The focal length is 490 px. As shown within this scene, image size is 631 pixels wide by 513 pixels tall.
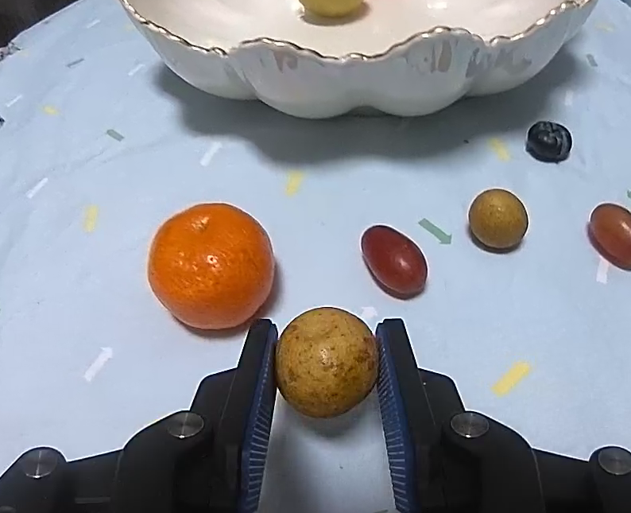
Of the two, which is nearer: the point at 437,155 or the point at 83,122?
the point at 437,155

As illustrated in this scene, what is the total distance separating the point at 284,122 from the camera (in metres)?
0.241

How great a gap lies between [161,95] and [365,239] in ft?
0.549

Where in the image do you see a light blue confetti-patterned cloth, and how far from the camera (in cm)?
(55,176), 23.2 cm

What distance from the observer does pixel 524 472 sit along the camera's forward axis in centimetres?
6.5

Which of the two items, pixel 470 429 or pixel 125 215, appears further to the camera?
pixel 125 215

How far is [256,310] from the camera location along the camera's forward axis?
0.168 meters

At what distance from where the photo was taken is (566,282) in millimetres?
167

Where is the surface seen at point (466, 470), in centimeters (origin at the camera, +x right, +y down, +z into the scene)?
(2.4, 3.5, 7.2)

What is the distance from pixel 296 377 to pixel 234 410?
0.028 metres

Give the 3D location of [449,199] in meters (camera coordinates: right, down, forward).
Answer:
(0.056, -0.023, 0.199)

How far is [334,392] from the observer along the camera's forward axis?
0.108 m

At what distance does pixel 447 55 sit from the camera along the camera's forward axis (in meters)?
0.163

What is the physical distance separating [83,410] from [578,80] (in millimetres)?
296

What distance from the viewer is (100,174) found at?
0.230 meters

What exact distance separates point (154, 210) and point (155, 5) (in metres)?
0.132

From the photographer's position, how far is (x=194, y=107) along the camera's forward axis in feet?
0.844

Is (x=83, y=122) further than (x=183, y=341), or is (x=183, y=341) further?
(x=83, y=122)
